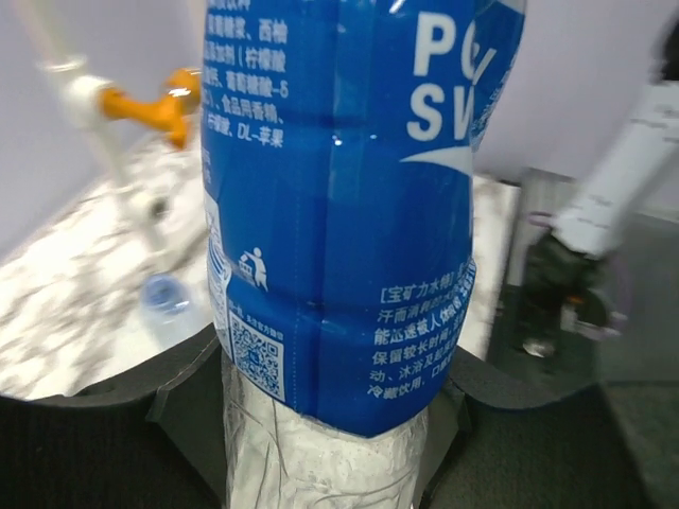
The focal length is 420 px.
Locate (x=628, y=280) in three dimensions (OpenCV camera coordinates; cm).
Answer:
(45.3, 3.3, 65.3)

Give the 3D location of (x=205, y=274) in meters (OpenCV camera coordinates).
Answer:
(-0.209, 0.022, 0.631)

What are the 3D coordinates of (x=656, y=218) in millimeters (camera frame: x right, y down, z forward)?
(565, -74, 742)

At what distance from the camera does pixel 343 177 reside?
56 mm

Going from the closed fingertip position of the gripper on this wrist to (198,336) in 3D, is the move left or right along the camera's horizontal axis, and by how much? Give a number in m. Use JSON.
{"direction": "left", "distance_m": 0.031}

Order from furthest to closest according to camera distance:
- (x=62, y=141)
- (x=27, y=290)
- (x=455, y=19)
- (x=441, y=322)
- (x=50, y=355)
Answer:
(x=62, y=141)
(x=27, y=290)
(x=50, y=355)
(x=441, y=322)
(x=455, y=19)

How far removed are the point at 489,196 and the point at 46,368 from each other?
0.742 m

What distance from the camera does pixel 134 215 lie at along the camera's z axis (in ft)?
1.679

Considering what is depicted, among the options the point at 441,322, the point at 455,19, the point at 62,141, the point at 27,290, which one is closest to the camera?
the point at 455,19

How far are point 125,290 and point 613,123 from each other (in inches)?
32.61

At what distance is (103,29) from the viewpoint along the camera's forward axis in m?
0.684

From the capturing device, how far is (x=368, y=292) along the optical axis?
0.205ft

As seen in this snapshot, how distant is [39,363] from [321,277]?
2.056 feet

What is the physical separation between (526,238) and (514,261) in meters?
0.062

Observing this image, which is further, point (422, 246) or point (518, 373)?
point (518, 373)

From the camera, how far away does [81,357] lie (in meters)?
0.540

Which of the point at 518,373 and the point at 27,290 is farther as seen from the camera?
the point at 27,290

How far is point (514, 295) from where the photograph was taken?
2.052 ft

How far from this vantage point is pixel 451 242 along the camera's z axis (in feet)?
0.216

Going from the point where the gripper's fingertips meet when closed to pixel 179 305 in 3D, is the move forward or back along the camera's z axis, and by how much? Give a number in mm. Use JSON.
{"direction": "forward", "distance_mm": 266}

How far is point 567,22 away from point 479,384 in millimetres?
724

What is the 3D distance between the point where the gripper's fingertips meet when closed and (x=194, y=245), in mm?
565

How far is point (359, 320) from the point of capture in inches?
2.55

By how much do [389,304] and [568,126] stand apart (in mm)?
806

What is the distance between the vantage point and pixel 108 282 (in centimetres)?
61.6

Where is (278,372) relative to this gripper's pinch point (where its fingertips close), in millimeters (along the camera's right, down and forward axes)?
(-4, 1, -77)
